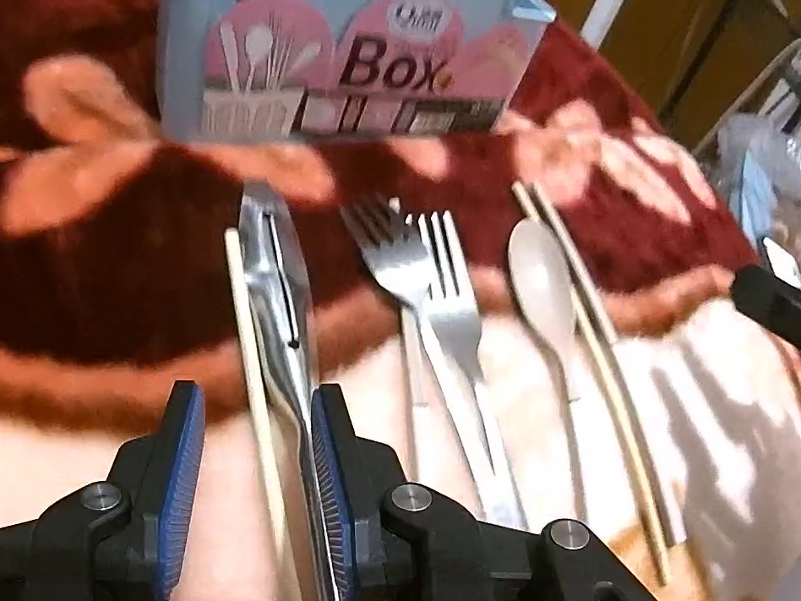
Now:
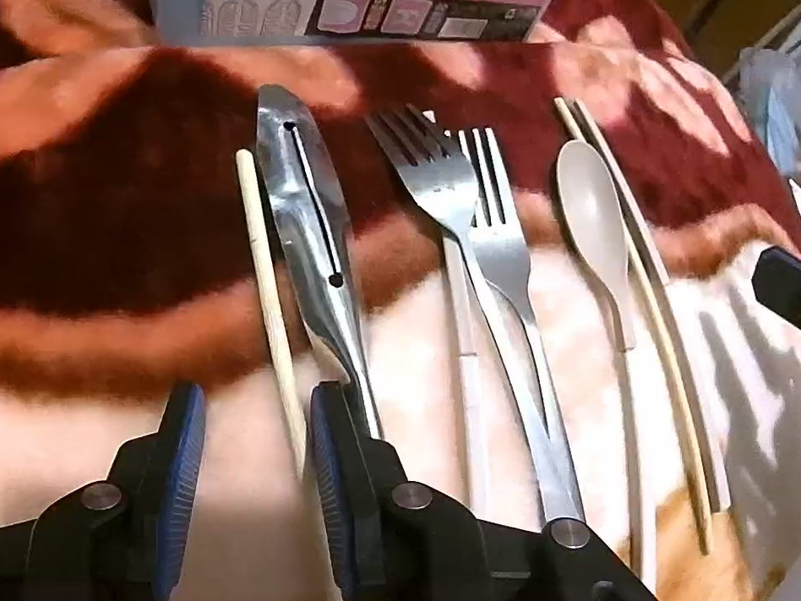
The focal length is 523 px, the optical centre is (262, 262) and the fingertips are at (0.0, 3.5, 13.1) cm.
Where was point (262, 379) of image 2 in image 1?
[242, 422]
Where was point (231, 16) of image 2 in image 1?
[226, 117]
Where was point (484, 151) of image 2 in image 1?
[441, 233]
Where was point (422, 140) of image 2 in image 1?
[385, 226]
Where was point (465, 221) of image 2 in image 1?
[422, 294]
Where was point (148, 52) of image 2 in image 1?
[154, 147]
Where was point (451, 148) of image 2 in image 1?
[411, 232]
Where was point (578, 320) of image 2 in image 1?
[526, 377]
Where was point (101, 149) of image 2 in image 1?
[114, 228]
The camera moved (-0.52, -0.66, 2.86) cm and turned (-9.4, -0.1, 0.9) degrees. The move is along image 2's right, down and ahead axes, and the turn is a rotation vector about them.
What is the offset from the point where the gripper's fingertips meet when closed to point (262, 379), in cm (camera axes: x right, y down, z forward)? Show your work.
In image 1: (242, 422)
Lens distortion: too large to triangulate
Depth ≈ 12.8 cm
Right of the camera = (x − centre x) × depth ÷ focal length = (262 − 262) × 12.8 ÷ 523 = 0.0 cm
Down from the camera = (y − centre y) × depth ÷ focal length = (379 − 262) × 12.8 ÷ 523 = 2.9 cm
From the fingertips = (right, down, depth) − fingertips = (0.0, 2.9, 12.8) − (0.0, 3.5, 13.1) = (0.0, -0.6, -0.3) cm
If I closed now, would that point be between the fingertips? yes
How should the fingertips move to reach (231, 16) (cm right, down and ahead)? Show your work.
In image 1: (226, 117)
Lens distortion: too large to triangulate
Depth ≈ 17.3 cm
Right of the camera ≈ -1.1 cm
Down from the camera ≈ -8.9 cm
From the fingertips = (right, down, depth) − fingertips = (-1.1, -8.9, 17.3) − (0.0, 3.5, 13.1) = (-1.1, -12.4, 4.2) cm
If I closed now, would that point be between the fingertips? no
